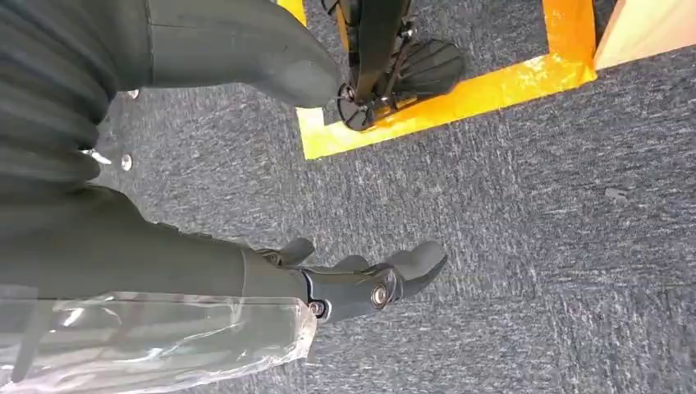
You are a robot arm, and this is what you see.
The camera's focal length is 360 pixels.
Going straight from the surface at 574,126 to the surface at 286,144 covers 53.5 centimeters.
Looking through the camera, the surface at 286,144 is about 77.9 centimeters away.
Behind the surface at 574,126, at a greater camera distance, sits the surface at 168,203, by 45.8 centimeters.
